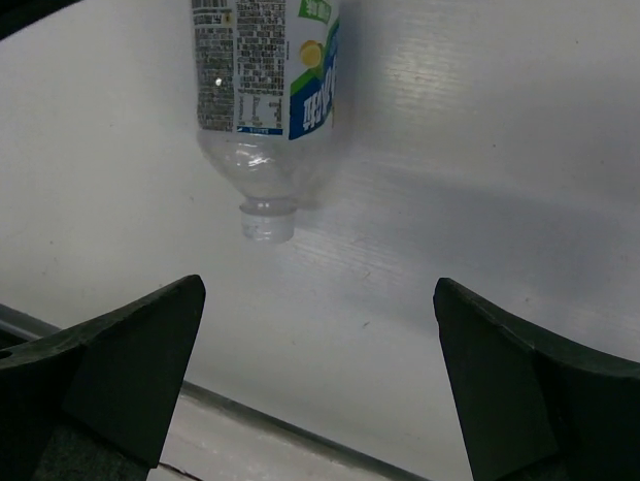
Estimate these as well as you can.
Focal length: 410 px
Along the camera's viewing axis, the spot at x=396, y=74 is 21 cm out.
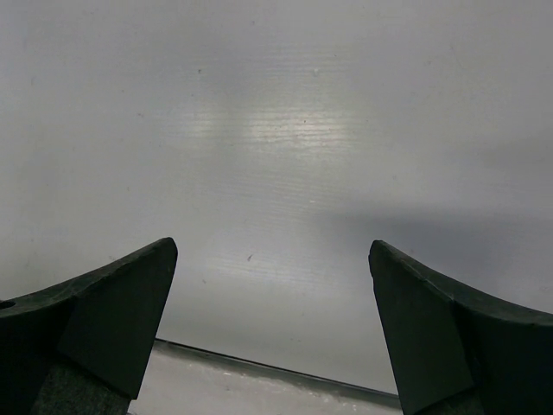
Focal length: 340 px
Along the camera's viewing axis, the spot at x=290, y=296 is 32 cm out.
